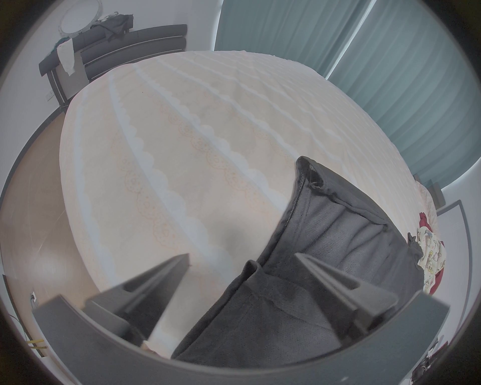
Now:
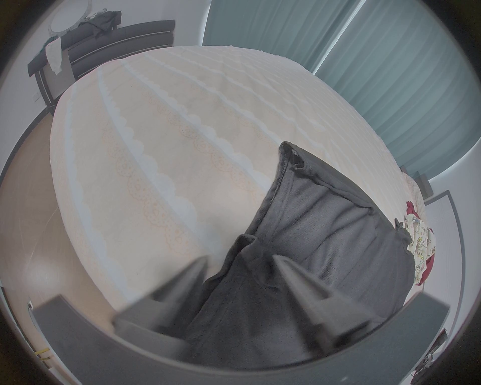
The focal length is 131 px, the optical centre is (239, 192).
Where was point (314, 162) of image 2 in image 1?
[332, 180]
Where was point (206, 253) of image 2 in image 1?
[216, 277]
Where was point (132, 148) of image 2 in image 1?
[141, 161]
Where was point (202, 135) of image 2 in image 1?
[215, 149]
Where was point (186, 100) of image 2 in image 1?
[198, 109]
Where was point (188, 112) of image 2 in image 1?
[201, 123]
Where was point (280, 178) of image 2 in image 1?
[296, 198]
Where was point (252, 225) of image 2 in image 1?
[265, 250]
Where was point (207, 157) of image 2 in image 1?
[220, 174]
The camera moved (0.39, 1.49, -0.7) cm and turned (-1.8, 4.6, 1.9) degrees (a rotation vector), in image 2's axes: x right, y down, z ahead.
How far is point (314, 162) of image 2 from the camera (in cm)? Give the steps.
Same point in image 1: (332, 180)
Lens distortion: too large to triangulate
Estimated depth: about 14.7 cm
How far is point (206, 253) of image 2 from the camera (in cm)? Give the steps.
Same point in image 1: (216, 277)
Lens distortion: too large to triangulate
Estimated depth: about 9.5 cm
